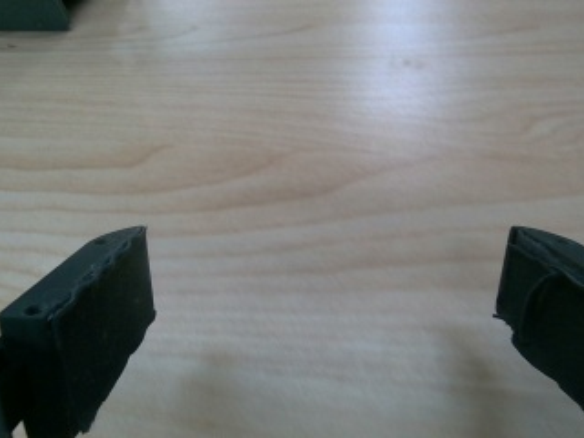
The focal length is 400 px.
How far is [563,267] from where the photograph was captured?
71 mm

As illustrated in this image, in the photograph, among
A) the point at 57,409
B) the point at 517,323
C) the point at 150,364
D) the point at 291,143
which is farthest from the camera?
the point at 291,143

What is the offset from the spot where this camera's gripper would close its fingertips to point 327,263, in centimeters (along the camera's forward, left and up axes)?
(1.6, -0.3, -0.8)

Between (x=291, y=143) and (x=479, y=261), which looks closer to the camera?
(x=479, y=261)

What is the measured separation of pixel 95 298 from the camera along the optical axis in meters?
0.069

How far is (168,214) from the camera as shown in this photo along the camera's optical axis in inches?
5.78

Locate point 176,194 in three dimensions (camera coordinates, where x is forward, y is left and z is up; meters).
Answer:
(0.153, 0.045, 0.009)

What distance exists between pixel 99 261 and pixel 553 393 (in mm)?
113

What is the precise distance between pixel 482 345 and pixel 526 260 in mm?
41

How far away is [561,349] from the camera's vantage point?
72 millimetres

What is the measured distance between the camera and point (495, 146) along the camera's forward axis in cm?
15.1

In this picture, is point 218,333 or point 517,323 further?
point 218,333

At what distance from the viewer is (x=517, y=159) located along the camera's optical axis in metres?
0.147

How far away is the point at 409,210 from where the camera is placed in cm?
13.8

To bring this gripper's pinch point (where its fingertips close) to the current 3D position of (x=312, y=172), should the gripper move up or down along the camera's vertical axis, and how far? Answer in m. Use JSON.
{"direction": "up", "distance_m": 0.024}

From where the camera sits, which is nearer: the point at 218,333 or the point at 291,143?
the point at 218,333

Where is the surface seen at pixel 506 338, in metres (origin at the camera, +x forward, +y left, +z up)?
(0.110, -0.060, -0.033)

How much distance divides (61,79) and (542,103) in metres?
0.231

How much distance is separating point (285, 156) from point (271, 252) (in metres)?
0.045

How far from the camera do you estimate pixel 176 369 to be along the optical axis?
11.3 centimetres

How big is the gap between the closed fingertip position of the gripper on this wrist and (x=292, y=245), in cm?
2.3

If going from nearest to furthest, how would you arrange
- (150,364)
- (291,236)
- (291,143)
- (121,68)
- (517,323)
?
(517,323) < (150,364) < (291,236) < (291,143) < (121,68)

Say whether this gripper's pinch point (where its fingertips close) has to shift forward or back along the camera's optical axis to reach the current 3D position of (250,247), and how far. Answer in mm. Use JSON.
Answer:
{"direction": "forward", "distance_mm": 23}

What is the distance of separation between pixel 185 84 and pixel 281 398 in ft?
0.499

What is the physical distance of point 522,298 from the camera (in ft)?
0.263

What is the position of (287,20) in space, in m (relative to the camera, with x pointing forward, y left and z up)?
(0.220, 0.002, 0.110)

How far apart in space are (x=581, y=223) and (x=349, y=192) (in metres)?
0.076
